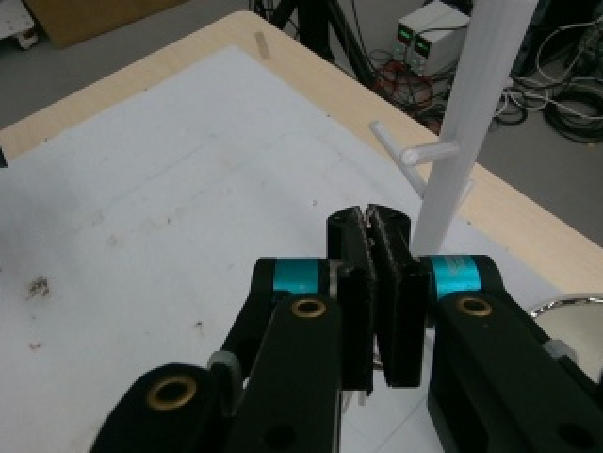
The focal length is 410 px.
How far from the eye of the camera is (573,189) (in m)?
1.178

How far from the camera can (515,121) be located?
4.354 ft

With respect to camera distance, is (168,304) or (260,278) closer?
(260,278)

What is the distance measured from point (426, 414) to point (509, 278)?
0.450ft

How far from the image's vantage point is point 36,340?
0.357 m

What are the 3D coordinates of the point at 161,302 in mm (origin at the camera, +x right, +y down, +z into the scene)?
(-123, 67, 365)

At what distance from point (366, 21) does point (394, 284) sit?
1868 millimetres

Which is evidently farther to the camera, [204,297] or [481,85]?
[204,297]

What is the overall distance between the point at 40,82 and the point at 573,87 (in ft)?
6.413

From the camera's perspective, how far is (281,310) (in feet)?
0.230

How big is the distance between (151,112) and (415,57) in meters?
1.199

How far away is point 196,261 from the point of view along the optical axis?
0.384 meters

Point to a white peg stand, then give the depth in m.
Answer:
(477, 123), 0.169 m

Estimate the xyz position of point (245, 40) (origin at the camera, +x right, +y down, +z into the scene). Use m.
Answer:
(-0.080, -0.268, 0.594)

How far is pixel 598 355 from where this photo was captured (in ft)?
0.855

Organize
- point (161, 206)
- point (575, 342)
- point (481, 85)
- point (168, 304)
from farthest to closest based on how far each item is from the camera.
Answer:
point (161, 206), point (168, 304), point (575, 342), point (481, 85)

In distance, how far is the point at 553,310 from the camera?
241 mm

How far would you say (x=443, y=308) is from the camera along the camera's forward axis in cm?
6.9
